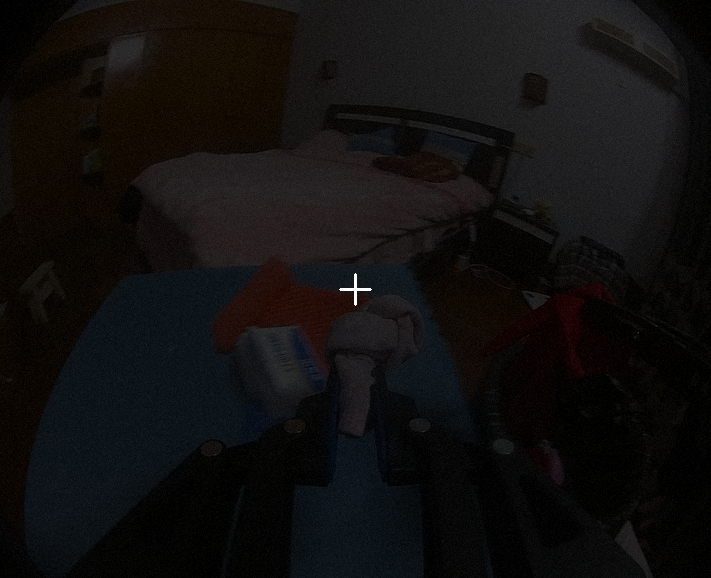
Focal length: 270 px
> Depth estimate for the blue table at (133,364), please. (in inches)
10.3
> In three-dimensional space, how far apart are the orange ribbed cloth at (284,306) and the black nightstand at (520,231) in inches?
69.3
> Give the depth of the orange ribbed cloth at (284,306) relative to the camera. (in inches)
12.2
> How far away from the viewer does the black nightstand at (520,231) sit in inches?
60.3
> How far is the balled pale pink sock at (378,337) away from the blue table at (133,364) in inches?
13.4
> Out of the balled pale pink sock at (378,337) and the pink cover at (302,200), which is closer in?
balled pale pink sock
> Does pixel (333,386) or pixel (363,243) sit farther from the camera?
pixel (363,243)
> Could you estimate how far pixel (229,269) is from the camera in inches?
18.4
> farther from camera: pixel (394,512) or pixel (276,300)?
pixel (276,300)
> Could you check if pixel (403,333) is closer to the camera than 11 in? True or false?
True.
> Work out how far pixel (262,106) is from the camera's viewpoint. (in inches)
100.3
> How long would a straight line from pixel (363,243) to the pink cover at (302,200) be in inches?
8.9
